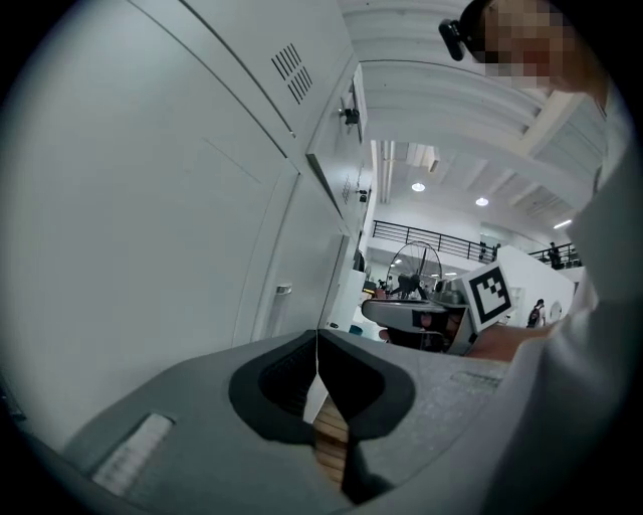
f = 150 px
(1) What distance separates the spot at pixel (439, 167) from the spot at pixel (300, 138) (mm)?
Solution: 5704
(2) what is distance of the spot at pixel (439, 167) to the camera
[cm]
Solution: 360.5
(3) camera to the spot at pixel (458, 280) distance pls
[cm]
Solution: 14.9
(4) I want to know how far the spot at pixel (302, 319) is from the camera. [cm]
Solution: 30.1
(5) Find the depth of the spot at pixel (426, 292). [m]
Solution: 1.267
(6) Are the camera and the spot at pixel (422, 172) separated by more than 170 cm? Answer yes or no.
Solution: Yes
